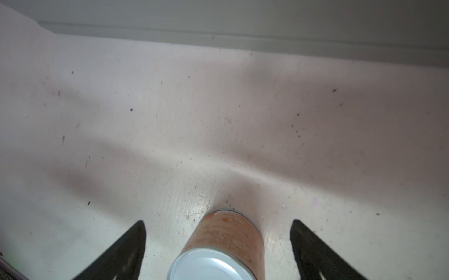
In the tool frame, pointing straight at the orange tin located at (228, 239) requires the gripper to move down.
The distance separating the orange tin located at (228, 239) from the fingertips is 3.8 centimeters.
